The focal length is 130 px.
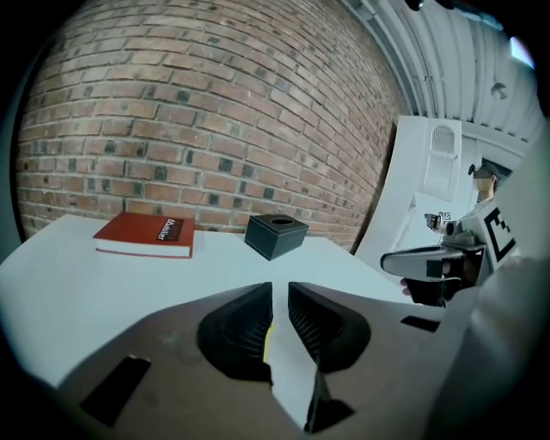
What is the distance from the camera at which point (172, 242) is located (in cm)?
24.1

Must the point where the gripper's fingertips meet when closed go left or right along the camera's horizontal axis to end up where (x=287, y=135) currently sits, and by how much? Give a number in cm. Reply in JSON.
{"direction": "right", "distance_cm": 2.9}

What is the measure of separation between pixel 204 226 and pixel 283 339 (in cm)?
39.7

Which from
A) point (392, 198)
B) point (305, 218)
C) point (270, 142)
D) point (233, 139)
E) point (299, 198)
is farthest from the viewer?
point (392, 198)

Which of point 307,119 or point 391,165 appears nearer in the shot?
point 307,119

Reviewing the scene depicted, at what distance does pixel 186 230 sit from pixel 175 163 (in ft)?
0.649

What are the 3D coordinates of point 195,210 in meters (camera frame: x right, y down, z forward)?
(-0.265, -0.031, 0.379)

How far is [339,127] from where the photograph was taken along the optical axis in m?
0.523

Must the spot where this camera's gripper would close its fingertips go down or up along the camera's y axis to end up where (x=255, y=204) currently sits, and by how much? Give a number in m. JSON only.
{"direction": "up", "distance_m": 0.112}

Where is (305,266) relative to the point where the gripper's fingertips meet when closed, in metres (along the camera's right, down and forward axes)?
(0.080, 0.094, 0.277)

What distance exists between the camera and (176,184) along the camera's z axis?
0.323m

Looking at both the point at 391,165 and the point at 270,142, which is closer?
the point at 270,142

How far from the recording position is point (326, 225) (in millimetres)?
748

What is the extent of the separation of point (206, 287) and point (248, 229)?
0.217m

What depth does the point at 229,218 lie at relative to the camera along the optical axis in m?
0.449

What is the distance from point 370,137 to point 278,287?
1016 mm

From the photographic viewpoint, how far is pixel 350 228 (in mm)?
911

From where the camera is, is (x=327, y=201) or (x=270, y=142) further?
(x=327, y=201)

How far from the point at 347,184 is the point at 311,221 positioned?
32.8cm

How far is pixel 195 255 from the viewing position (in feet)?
0.928

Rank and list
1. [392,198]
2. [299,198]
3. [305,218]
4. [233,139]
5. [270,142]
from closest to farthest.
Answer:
[233,139]
[270,142]
[299,198]
[305,218]
[392,198]

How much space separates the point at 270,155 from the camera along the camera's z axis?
432 mm

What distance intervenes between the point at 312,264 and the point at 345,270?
0.456 feet

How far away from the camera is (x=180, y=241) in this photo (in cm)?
25.8

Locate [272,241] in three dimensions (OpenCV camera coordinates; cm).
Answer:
(-1.3, 5.8, 34.9)

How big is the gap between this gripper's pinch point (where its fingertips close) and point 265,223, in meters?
0.263

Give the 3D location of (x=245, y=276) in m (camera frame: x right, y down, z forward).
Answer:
(-0.074, 0.130, 0.279)
